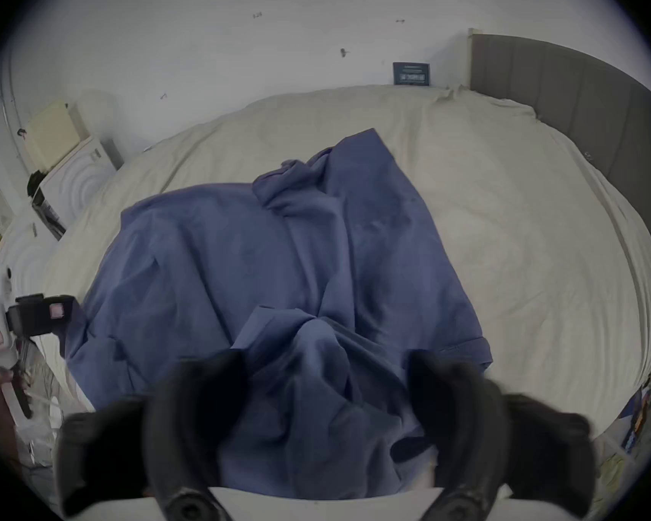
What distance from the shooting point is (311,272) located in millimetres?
179

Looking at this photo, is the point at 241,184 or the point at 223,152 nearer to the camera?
the point at 241,184

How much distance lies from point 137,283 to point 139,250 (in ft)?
0.222

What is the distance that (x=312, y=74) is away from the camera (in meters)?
0.737

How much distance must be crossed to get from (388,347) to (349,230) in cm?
12.3

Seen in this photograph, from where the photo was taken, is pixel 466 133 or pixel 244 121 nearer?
pixel 466 133

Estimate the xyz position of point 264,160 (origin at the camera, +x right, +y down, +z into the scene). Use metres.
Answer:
(-0.105, -0.170, 0.334)

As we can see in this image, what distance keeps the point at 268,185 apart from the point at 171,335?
0.191 metres

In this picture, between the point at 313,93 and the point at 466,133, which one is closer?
the point at 466,133

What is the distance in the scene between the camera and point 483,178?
22.5cm

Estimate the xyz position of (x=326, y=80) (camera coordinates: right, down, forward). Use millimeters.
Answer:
(5, -814, 760)

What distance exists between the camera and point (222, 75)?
706 millimetres

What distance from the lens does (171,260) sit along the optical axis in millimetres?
215

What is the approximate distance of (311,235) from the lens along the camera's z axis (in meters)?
0.204

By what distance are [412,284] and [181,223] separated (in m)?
0.291

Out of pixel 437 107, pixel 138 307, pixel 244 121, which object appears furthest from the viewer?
pixel 244 121

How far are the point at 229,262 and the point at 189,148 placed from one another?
1.766ft

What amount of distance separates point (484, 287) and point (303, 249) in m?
0.166

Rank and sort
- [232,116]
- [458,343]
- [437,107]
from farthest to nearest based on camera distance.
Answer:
[232,116] → [437,107] → [458,343]

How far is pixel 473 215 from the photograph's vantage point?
0.642 feet

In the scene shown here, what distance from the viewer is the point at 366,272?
172 mm

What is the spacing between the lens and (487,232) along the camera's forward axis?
18.2 cm

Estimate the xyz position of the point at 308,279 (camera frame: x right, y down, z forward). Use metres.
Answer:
(-0.014, 0.016, 0.176)
